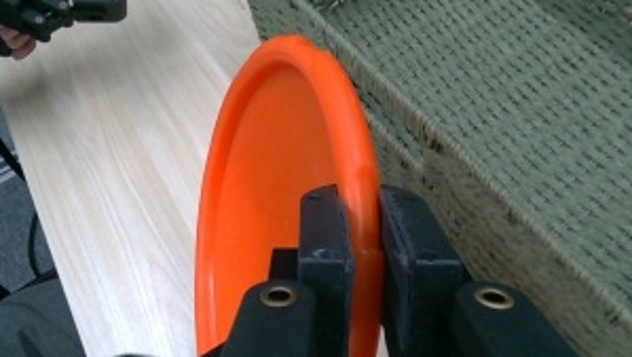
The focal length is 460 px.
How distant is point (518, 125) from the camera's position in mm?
363

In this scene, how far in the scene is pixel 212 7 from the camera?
1.626 feet

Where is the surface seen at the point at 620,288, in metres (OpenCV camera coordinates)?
(0.195, 0.071, 0.293)

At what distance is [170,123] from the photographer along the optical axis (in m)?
0.423

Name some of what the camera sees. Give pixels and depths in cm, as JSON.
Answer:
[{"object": "basket wall", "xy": [542, 125], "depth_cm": 36.0}, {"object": "plate", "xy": [277, 178], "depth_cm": 21.0}]

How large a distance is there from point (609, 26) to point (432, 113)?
0.175m

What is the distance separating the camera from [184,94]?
43.9cm

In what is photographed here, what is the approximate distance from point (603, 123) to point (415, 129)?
19.7cm

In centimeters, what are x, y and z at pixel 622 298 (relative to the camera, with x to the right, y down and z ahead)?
(19.5, 7.7, 29.0)

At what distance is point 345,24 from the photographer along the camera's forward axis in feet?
1.453

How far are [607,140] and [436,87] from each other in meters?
0.135

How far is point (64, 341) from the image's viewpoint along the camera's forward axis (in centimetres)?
42.7

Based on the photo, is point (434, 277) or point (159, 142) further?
point (159, 142)

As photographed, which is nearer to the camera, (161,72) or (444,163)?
(444,163)

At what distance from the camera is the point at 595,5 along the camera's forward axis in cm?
40.6

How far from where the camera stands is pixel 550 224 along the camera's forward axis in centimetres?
32.0

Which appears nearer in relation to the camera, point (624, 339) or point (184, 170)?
point (624, 339)

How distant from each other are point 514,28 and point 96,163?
0.395 metres
